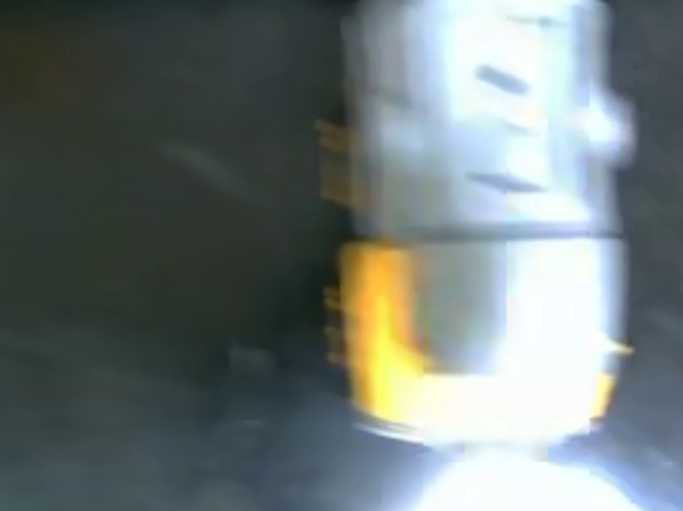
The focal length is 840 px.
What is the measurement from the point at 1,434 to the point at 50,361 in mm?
24

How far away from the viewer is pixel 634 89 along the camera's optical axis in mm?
235

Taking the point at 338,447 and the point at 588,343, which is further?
the point at 338,447

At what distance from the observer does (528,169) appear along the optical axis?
0.163 metres

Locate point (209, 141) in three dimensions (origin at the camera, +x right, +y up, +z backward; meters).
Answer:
(-0.037, 0.031, -0.232)

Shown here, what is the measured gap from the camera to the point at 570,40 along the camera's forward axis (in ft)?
0.540

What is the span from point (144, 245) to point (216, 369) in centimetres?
3.9

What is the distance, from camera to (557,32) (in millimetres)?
163

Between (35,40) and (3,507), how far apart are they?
0.128 meters

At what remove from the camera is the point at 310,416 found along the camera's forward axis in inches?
8.96

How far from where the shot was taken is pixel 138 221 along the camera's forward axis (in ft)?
0.754

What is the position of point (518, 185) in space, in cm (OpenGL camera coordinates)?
(3.4, 1.3, -16.3)

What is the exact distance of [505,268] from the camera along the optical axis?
164 mm

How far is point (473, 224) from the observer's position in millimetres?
164

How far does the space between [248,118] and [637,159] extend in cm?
10.8

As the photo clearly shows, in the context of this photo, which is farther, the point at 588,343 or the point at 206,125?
the point at 206,125

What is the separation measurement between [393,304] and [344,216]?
63 mm

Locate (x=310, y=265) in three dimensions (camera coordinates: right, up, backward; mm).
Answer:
(-9, -3, -230)

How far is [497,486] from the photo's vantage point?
0.746 feet

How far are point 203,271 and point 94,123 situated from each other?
0.051 metres
